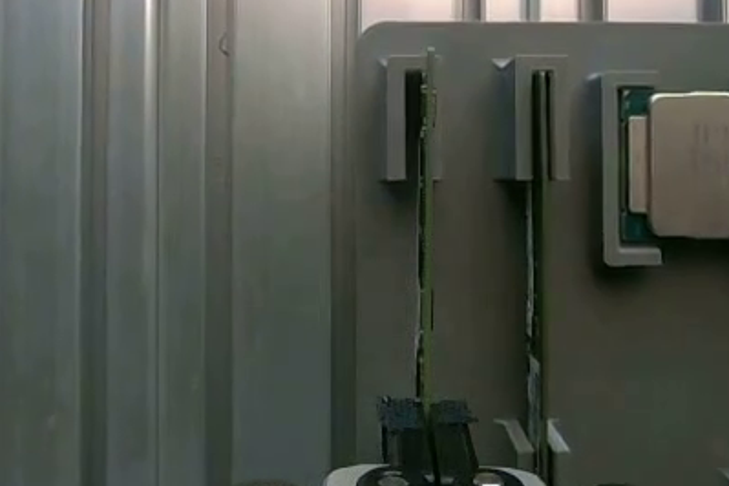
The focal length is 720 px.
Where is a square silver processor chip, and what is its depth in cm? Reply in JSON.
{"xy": [709, 137], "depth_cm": 21.2}
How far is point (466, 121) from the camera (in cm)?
22.5
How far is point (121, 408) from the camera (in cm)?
22.5
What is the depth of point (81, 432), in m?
0.225
